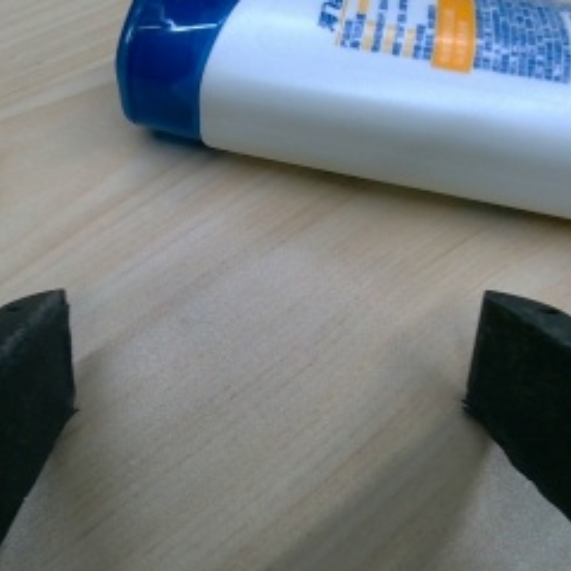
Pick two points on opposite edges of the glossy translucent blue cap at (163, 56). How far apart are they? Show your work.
Actual span ≈ 2.1 cm
Edges: (119, 44), (204, 67)
Span in the image = √((204 − 119)² + (67 − 44)²) = 88 px
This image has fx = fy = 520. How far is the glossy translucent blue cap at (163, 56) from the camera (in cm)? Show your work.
Distance from the camera = focal length × actual span / span in the image = 520 × 2.1 / 88 = 12.4 cm
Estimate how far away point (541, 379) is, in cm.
7.5
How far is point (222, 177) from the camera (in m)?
0.131
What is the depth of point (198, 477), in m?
0.097
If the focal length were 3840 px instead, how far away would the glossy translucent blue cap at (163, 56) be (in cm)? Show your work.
Distance from the camera = focal length × actual span / span in the image = 3840 × 2.1 / 88 = 91.6 cm
